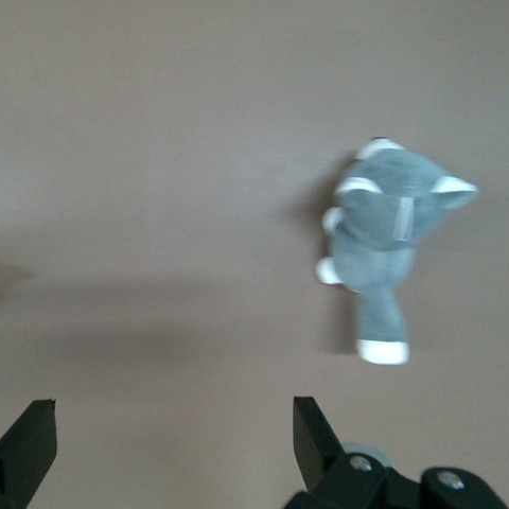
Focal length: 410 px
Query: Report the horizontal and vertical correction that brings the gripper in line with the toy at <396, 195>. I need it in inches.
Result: 8.7 inches right and 3.6 inches up, then it's aligned.
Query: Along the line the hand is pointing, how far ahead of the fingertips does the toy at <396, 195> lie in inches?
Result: About 11.1 inches.
